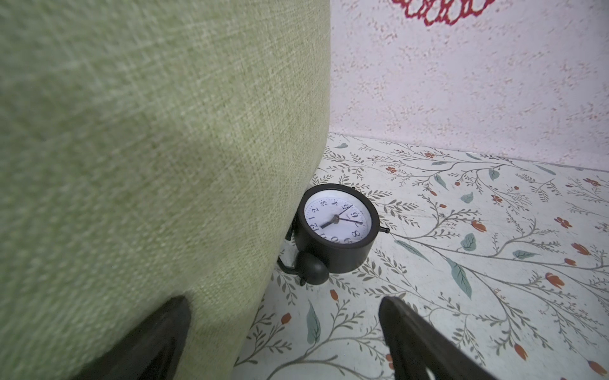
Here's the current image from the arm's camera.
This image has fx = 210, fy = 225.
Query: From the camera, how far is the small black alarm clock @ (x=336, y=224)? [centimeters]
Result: Roughly 22.6 centimeters from the viewpoint.
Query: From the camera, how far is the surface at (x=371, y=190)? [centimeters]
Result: Roughly 30.1 centimeters from the viewpoint.
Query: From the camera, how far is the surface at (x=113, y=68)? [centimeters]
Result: Roughly 4.7 centimeters from the viewpoint.
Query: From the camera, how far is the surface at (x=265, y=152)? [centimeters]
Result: Roughly 10.4 centimeters from the viewpoint.
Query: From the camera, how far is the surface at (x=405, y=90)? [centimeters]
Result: Roughly 37.9 centimeters from the viewpoint.
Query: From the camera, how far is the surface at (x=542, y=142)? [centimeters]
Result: Roughly 37.6 centimeters from the viewpoint.
